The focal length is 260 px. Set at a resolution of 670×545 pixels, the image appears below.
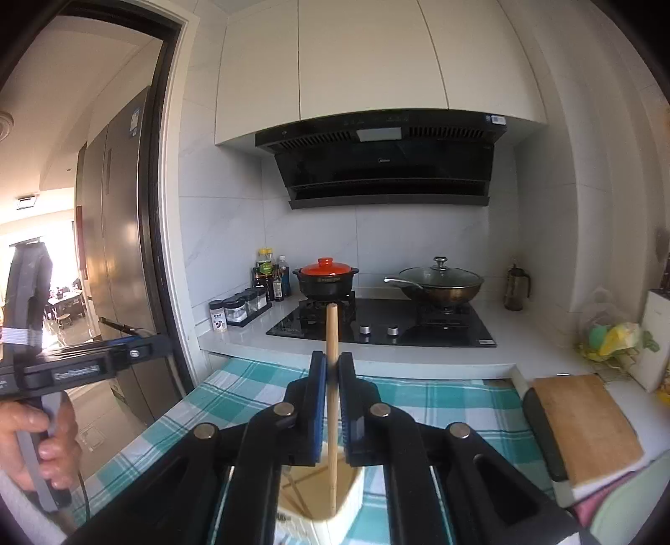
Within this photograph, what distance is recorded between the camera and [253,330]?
2.939ft

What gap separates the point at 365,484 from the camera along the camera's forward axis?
1.148 ft

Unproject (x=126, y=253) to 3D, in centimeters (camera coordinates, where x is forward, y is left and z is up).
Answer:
(80.8, 84.0, 15.2)

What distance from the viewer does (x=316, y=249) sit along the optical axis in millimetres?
1245

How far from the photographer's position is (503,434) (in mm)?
388

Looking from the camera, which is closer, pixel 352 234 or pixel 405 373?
pixel 405 373

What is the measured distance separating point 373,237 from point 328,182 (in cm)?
32.7

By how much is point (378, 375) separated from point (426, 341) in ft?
0.624

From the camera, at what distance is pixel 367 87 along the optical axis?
0.647 m

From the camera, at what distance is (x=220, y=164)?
89.6 centimetres

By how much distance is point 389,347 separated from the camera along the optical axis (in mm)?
726

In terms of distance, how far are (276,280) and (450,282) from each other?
784mm

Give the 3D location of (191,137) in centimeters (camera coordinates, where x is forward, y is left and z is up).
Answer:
(71.3, 50.4, 55.2)

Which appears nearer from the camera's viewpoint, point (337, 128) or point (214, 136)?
point (337, 128)

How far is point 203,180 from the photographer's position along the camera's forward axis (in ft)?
2.706

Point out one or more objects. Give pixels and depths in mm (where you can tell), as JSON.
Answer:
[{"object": "box", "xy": [348, 510], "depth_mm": 236}, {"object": "stove", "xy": [385, 323]}, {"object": "single wooden chopstick", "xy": [332, 335]}]

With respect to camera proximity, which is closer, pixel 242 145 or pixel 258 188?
pixel 242 145

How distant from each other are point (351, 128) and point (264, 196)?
0.672 m
